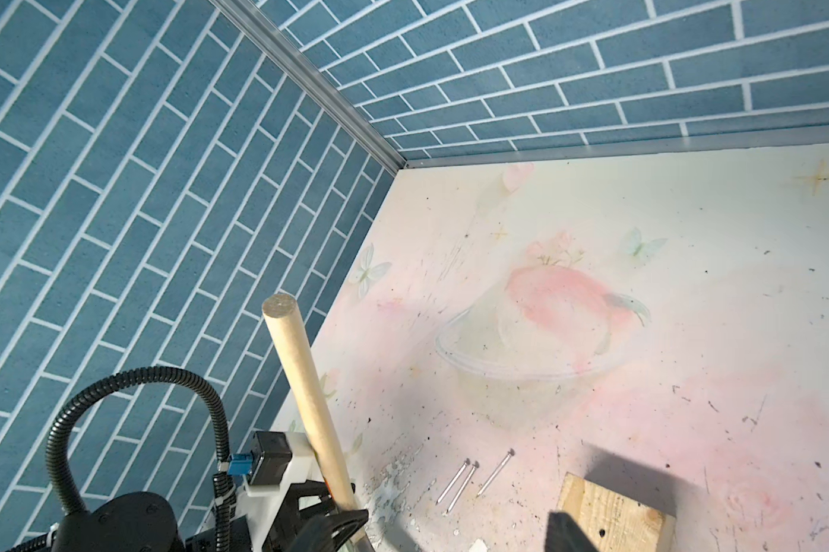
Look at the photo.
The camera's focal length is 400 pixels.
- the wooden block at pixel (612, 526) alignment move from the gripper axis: right: 14.2 cm, down: 19.9 cm
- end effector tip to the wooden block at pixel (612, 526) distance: 28.6 cm
